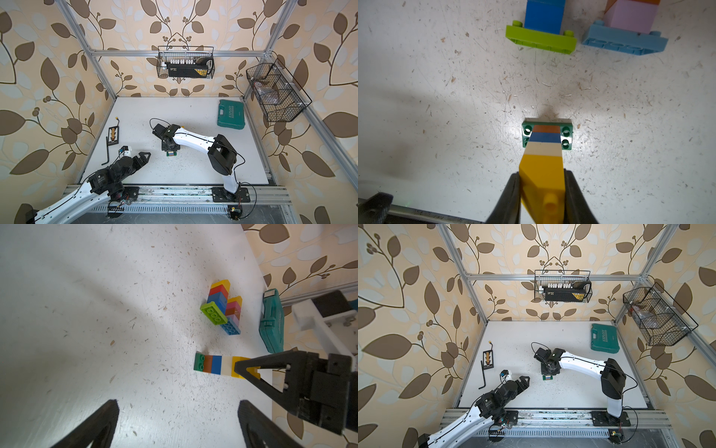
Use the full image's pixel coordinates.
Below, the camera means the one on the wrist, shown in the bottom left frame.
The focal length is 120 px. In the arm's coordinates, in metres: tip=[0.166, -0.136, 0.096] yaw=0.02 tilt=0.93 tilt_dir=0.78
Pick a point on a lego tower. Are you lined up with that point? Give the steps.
Lego tower: at (216, 366)
Going straight down, the gripper lands at: (129, 384)
Error right in the image ~ 0.140 m
Error up in the image ~ 0.014 m
Image right, in the arm's axes = (cos(yaw), sin(yaw)) = (cos(0.02), sin(0.02)) = (1.000, 0.020)
Image up, in the arm's axes = (-sin(yaw), cos(yaw)) = (-0.020, 1.000)
Move = error right * image right + error up * image up = 0.140 * (1.000, 0.020) + 0.014 * (-0.020, 1.000) = (0.140, 0.017) m
Goal = tip + move = (0.166, -0.136) + (0.140, 0.017) = (0.306, -0.119) m
Length of the move = sqrt(0.140**2 + 0.017**2) = 0.141 m
Lined up (within 0.02 m)? 0.141 >= 0.02, so no
